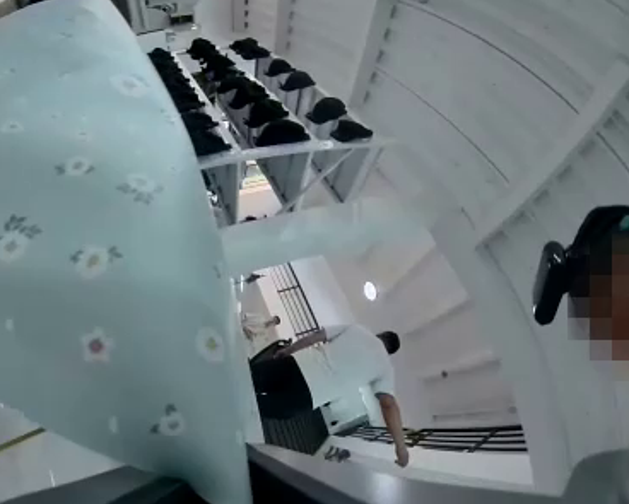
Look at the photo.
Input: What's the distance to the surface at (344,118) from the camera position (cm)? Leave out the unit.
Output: 170.7
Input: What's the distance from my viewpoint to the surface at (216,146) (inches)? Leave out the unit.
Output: 46.1
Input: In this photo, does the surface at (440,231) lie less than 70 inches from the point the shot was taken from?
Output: no
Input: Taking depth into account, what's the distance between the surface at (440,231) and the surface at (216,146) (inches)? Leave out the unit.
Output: 75.7
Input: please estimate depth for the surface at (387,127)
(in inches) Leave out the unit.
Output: 114.8
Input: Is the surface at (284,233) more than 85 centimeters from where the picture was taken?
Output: yes
